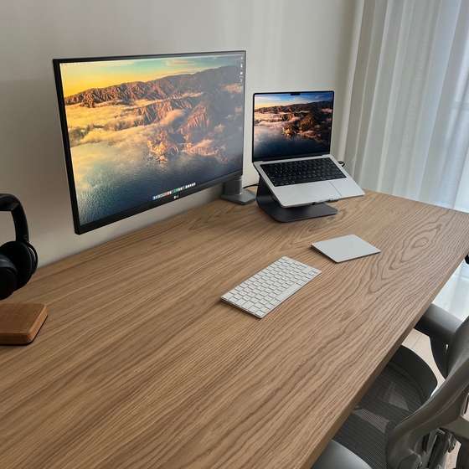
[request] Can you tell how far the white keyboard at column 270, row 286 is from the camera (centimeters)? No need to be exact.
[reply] 153 cm
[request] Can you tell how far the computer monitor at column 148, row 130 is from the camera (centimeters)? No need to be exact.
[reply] 157 cm
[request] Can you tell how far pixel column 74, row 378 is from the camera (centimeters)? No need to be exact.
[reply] 130 cm
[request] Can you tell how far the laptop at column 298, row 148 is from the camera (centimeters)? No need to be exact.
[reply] 196 cm
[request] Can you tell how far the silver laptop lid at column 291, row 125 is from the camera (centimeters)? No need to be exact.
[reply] 192 cm
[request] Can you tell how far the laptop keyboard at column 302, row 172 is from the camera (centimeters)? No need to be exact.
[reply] 193 cm
